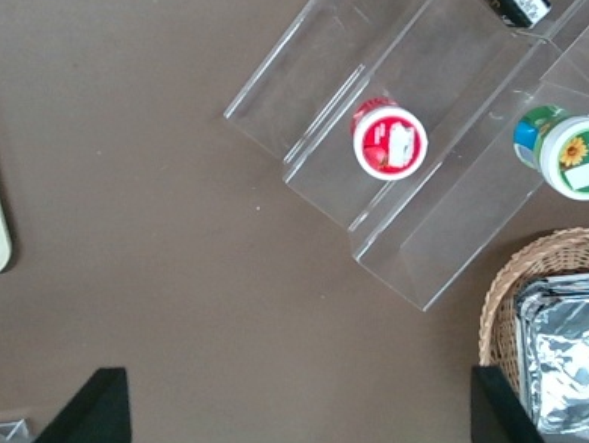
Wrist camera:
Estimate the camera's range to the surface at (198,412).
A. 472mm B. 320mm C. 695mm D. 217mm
C. 695mm
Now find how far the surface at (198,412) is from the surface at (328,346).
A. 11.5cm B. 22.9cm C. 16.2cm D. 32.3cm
C. 16.2cm
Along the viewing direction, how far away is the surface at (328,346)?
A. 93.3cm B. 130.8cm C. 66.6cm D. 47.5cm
C. 66.6cm
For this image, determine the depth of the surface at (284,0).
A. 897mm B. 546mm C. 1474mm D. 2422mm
B. 546mm
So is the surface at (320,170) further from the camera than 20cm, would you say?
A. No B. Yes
B. Yes
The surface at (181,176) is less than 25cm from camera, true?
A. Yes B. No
B. No
